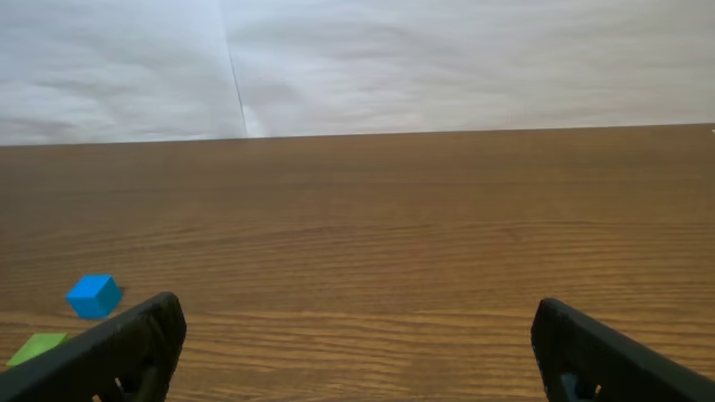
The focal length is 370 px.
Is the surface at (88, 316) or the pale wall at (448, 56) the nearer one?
The surface at (88, 316)

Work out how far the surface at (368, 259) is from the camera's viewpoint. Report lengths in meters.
Roughly 0.367 meters

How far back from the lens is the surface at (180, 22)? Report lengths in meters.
Roughly 0.543 meters

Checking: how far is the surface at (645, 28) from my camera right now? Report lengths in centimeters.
Roughly 51.4 centimeters

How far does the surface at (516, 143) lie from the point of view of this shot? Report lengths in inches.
Roughly 22.3 inches

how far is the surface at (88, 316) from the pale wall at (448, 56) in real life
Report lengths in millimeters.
Roughly 545 millimeters

